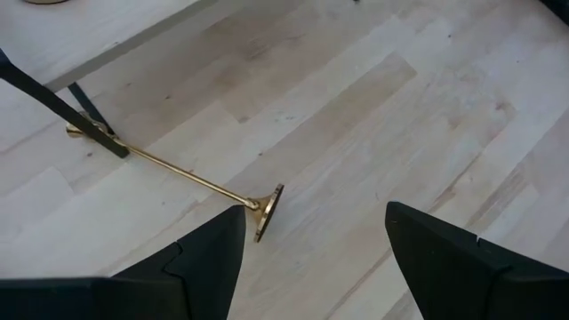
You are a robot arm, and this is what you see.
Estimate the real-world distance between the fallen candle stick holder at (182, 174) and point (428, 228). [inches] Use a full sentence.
The fallen candle stick holder at (182, 174) and point (428, 228) are 12.0 inches apart.
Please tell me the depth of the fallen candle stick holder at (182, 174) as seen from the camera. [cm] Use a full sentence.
Seen from the camera, the fallen candle stick holder at (182, 174) lies at a depth of 33.8 centimeters.
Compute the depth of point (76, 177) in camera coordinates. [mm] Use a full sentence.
Seen from the camera, point (76, 177) lies at a depth of 326 millimeters.
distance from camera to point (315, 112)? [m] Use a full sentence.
Looking through the camera, point (315, 112) is about 0.386 meters away.
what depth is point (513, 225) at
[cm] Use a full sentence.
Looking through the camera, point (513, 225) is about 37.9 centimeters away.
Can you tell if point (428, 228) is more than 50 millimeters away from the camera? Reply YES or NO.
YES
